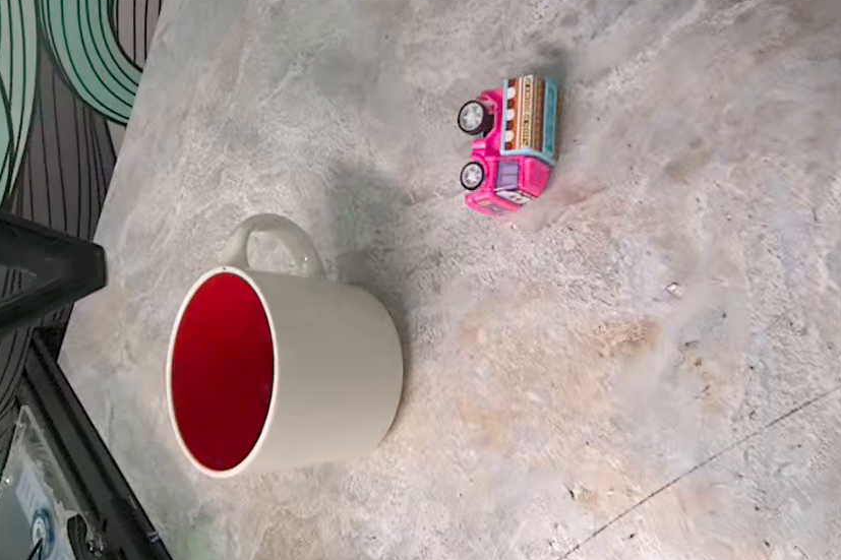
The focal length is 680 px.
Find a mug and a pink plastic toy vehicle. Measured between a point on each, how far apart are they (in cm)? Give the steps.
Mug: pixel (285, 359), depth ≈ 28.0 cm
Pink plastic toy vehicle: pixel (508, 117), depth ≈ 27.8 cm
Difference in the image plane ≈ 12.9 cm
Depth difference = 28.0 - 27.8 = 0.2 cm
Straight-line distance = √(difference in the image plane² + depth difference²) = √(12.9² + 0.2²) = 12.9 cm
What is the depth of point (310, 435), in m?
0.296
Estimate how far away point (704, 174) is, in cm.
24.5
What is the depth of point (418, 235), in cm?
32.9
